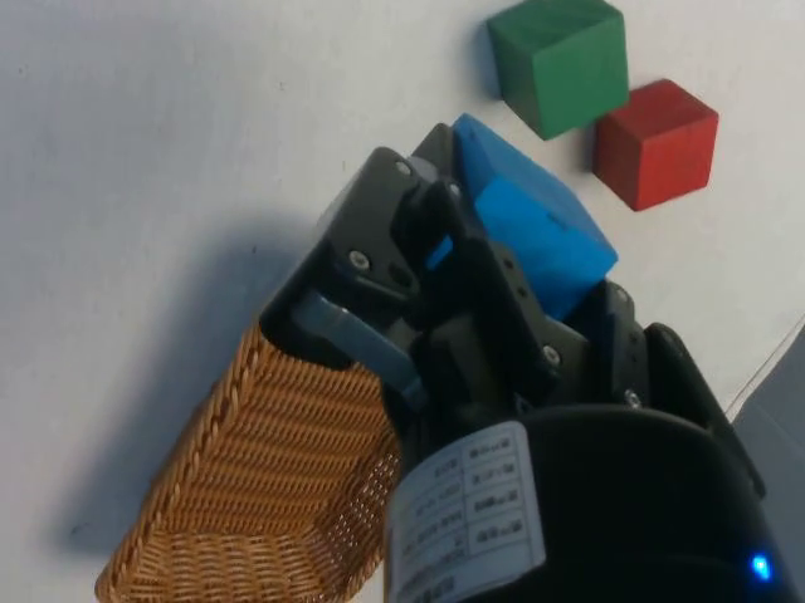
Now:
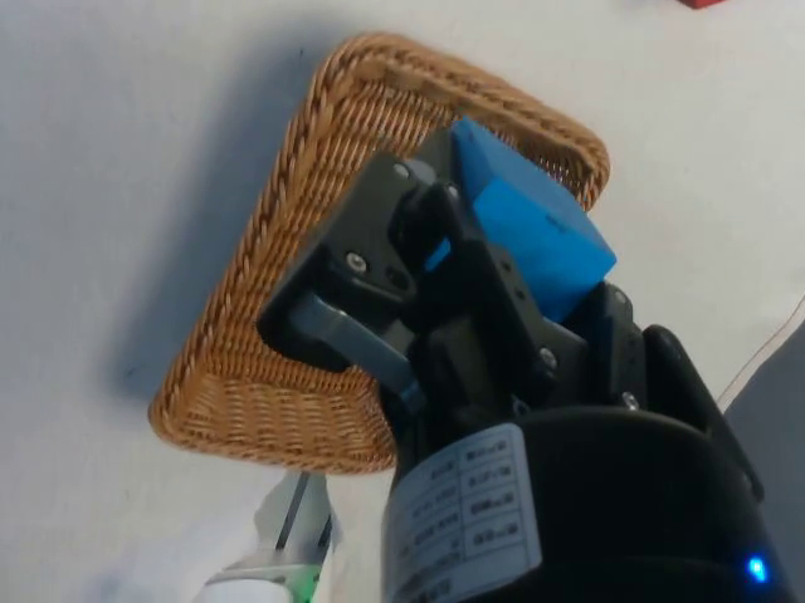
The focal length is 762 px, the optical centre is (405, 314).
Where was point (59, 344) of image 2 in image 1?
[2, 514]
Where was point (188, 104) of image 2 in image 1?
[139, 303]
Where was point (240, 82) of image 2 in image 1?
[194, 280]
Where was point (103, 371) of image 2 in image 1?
[46, 532]
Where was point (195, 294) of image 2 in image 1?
[142, 460]
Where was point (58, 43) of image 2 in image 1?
[5, 261]
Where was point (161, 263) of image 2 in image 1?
[108, 437]
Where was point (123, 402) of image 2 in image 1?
[67, 557]
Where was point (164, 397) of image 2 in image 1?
[110, 577]
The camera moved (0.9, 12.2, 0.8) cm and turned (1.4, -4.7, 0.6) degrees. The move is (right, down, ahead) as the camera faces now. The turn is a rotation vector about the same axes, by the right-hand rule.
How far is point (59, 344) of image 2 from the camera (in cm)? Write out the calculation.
In image 1: (2, 514)
Lens distortion: small
With the camera's turn undone = (2, 514) rotated by (-1.4, 4.7, -0.6) degrees = (79, 530)
Parallax in y = 530 - 344 = 186 px
Pixels from centre = 530 - 314 = 216 px
Depth = (focal length * move down - pixels from centre * move ahead) / parallax = (762 * 12.2 - 216 * 0.8) / 186 = (9296.4 - 172.8) / 186 = 9123.6 / 186 = 49.1 cm
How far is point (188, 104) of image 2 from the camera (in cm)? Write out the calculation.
In image 1: (139, 303)
Lens distortion: small
With the camera's turn undone = (139, 303) rotated by (-1.4, 4.7, -0.6) degrees = (207, 324)
Parallax in y = 324 - 104 = 220 px
Pixels from centre = 324 - 314 = 10 px
Depth = (focal length * move down - pixels from centre * move ahead) / parallax = (762 * 12.2 - 10 * 0.8) / 220 = (9296.4 - 8) / 220 = 9288.4 / 220 = 42.2 cm
